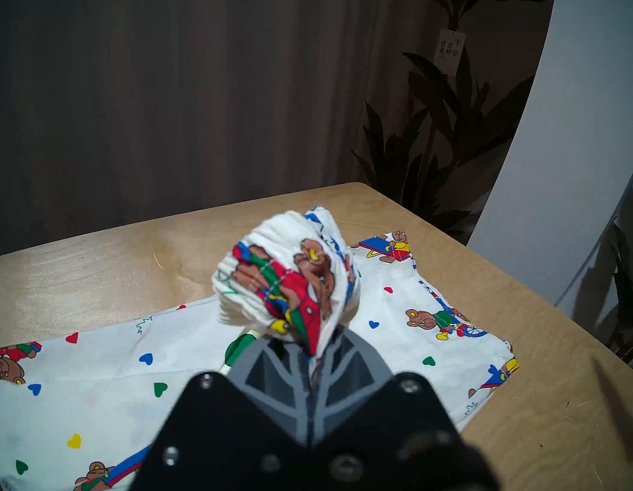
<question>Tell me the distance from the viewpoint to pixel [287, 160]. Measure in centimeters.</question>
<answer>99.7</answer>
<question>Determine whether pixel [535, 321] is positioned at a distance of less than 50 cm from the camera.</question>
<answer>Yes</answer>
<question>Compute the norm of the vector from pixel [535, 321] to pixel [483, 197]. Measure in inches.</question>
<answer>34.9</answer>
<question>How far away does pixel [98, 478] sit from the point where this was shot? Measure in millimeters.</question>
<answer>126</answer>
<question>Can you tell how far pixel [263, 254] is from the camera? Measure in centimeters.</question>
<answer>10.5</answer>
